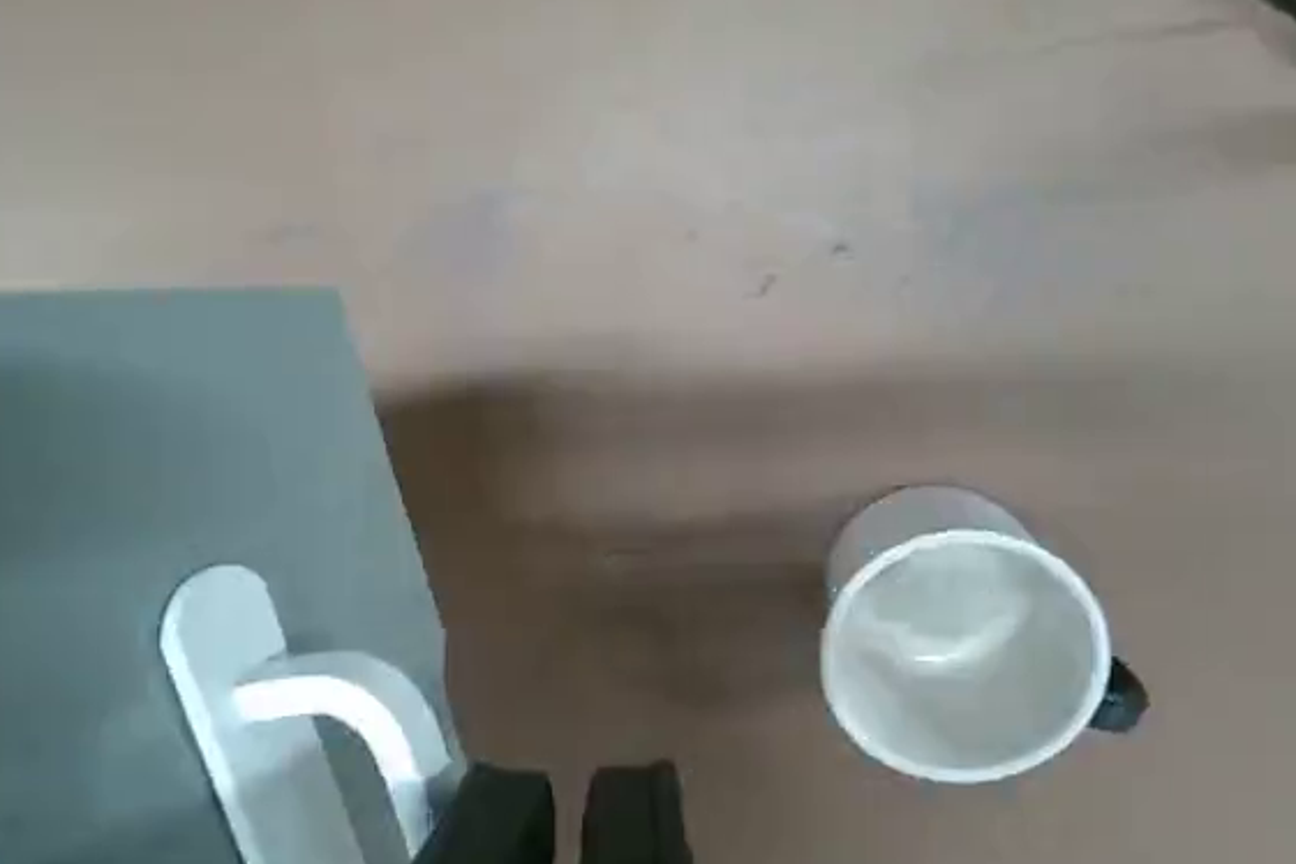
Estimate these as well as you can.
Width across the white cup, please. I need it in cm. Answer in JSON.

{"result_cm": 9.4}

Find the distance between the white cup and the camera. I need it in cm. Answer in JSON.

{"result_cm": 39.0}

